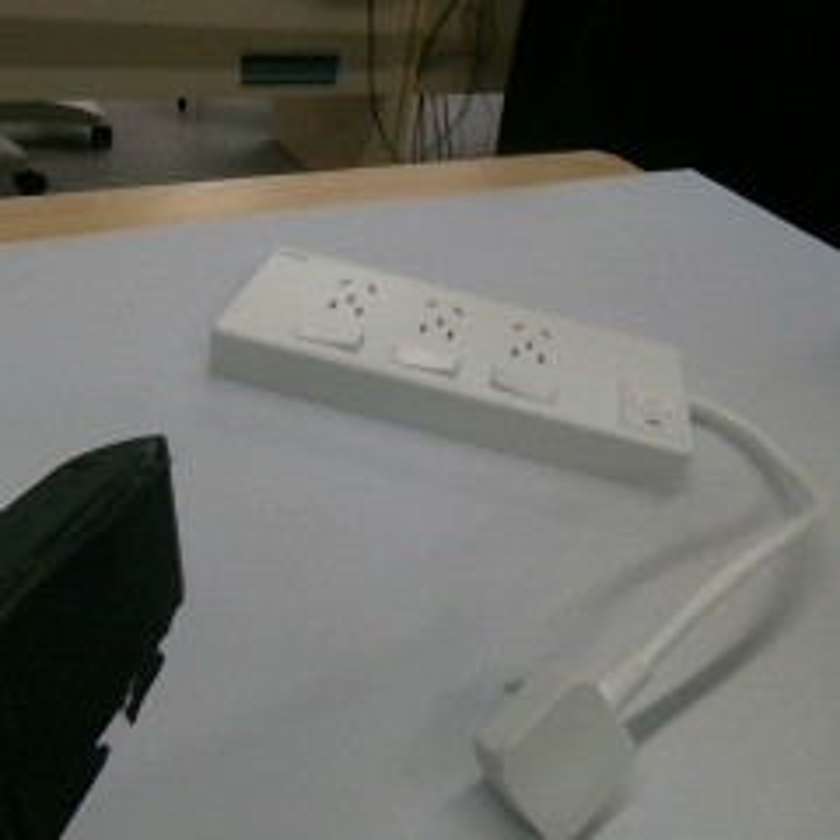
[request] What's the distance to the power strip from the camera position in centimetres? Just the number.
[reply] 34
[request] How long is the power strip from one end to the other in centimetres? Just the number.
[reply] 21
